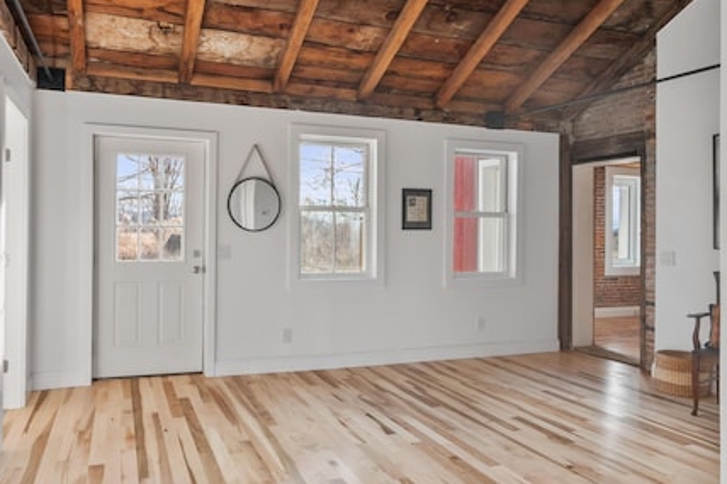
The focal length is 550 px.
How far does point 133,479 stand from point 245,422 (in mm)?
956

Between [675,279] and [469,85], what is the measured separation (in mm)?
2430

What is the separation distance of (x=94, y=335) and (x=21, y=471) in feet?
5.74

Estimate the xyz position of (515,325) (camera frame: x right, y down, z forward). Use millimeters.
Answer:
(1526, 843, 5876)

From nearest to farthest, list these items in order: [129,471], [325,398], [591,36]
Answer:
[129,471], [325,398], [591,36]

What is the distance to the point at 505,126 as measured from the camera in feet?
18.9

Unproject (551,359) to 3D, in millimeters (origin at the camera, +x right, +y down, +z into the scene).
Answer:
(1823, 1149, 5722)

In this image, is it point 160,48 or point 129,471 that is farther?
point 160,48

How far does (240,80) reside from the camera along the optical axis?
466 centimetres

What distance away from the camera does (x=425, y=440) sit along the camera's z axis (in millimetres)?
3395

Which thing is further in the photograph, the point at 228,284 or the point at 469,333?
the point at 469,333

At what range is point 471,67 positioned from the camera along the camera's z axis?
482 cm

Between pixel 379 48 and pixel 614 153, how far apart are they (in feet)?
8.54

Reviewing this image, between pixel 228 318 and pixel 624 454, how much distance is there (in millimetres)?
2960

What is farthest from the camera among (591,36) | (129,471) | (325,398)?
(591,36)

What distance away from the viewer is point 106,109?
423 centimetres

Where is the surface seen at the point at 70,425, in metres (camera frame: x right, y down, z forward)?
(-1.85, 1.16, 3.34)

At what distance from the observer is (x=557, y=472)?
304 cm

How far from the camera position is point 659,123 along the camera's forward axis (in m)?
4.99

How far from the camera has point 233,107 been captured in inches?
181

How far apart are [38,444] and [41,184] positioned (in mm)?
2019

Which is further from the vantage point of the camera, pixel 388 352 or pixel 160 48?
pixel 388 352

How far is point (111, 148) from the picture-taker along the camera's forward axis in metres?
4.35
